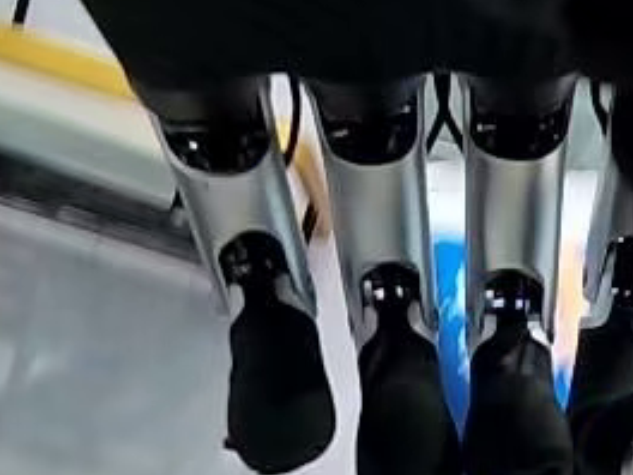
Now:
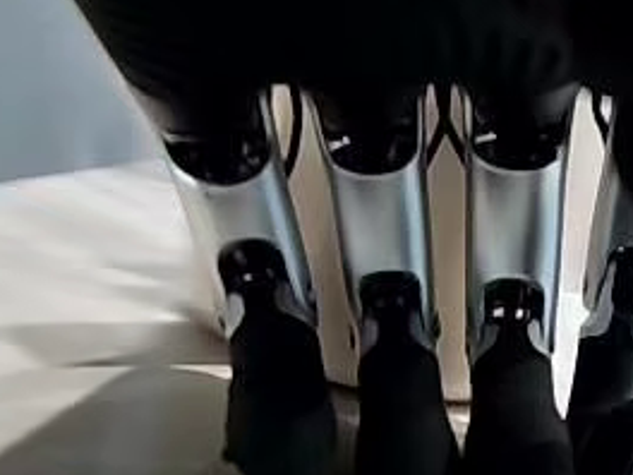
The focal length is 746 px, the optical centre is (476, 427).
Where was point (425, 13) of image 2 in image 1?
on the gripper
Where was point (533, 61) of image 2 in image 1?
on the gripper
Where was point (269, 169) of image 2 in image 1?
on the gripper
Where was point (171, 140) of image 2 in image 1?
on the gripper
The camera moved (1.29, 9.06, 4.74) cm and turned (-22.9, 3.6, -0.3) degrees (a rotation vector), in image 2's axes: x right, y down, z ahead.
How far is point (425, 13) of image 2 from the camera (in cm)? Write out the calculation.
Match in image 1: it moves with the camera, so can't triangulate
Depth by eye ≈ 5.0 cm
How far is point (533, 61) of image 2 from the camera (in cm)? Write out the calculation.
Match in image 1: it moves with the camera, so can't triangulate
Depth by eye ≈ 5.7 cm
